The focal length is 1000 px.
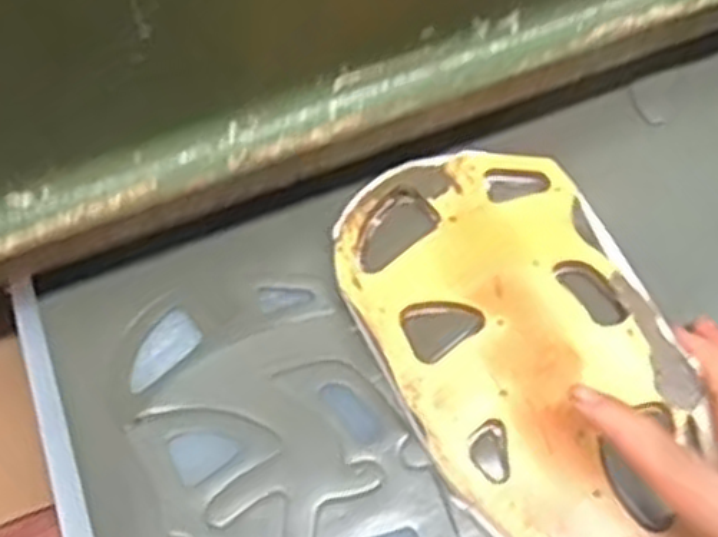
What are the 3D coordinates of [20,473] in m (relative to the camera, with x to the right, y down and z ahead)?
(-0.149, 0.090, 0.457)

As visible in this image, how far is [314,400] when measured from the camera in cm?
41.4

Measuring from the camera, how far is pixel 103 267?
44.4 centimetres

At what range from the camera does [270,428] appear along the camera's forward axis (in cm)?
41.1

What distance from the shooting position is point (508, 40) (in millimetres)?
395

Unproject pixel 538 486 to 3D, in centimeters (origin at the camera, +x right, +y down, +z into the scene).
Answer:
(6.6, 8.0, 36.8)

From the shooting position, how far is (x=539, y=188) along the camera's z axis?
1.347 feet

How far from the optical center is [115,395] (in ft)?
1.37

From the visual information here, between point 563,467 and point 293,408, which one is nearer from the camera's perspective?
point 563,467

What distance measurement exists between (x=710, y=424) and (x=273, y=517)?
0.561 ft

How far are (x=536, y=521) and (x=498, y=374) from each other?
2.23 inches

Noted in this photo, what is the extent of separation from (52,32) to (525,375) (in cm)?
20.8

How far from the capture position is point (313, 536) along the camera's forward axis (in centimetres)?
39.4

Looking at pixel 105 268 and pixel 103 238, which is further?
pixel 105 268

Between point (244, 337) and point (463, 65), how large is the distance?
145 millimetres

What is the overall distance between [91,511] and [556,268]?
0.21m

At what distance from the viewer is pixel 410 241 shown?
41.4 cm

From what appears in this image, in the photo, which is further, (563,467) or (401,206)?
(401,206)

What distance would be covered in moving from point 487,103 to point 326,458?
0.16 metres

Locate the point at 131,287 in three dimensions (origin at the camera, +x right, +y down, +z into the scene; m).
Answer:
(-0.098, 0.008, 0.440)

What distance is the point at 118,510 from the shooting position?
0.40 meters
